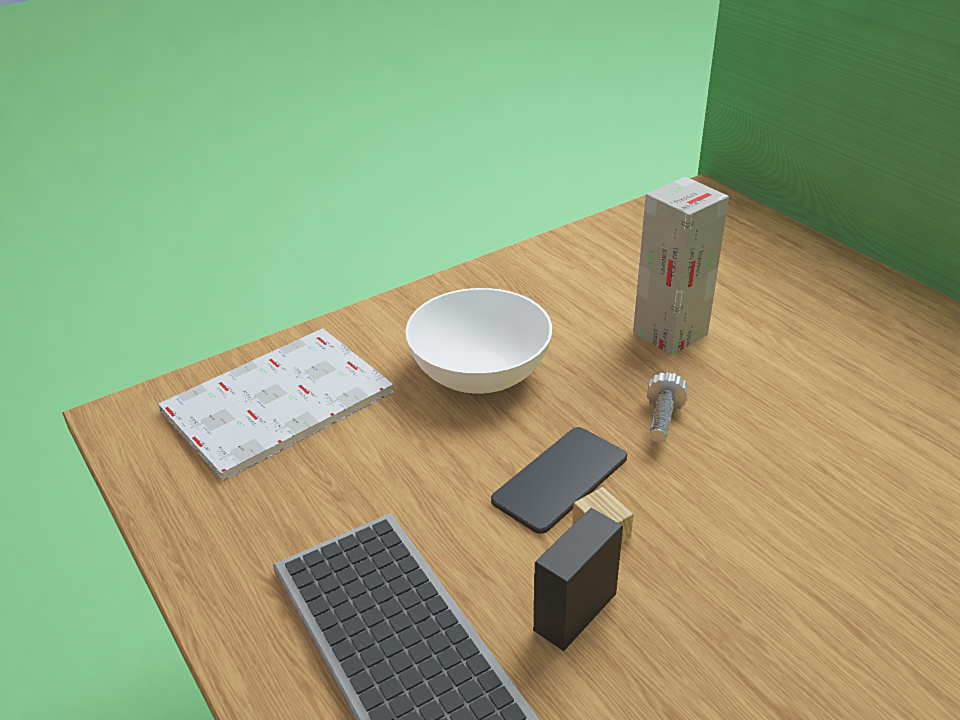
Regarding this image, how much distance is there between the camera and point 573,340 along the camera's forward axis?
4.045ft

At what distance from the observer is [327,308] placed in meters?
2.420

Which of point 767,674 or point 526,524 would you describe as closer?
point 767,674

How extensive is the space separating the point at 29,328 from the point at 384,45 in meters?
2.179

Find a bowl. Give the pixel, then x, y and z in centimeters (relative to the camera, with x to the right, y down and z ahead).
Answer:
(479, 339), at (-0.1, -2.7, 122.2)

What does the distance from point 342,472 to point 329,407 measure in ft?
0.332

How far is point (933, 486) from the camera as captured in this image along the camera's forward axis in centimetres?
100.8

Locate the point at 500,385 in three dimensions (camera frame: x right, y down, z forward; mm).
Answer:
(24, 30, 1101)

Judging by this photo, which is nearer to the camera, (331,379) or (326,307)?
(331,379)

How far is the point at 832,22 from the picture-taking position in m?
1.293

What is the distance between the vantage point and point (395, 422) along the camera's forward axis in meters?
1.111

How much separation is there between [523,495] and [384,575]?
17.8 cm

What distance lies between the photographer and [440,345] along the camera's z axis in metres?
1.204

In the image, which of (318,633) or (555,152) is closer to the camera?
(318,633)

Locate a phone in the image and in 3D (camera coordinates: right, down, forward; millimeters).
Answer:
(558, 479), at (85, 129, 1018)

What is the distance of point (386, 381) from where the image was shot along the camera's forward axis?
1152 mm

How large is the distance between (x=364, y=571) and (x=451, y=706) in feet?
0.561

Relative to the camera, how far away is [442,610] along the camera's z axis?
87.5 centimetres

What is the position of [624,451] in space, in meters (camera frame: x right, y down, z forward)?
(0.161, 0.102, 1.050)
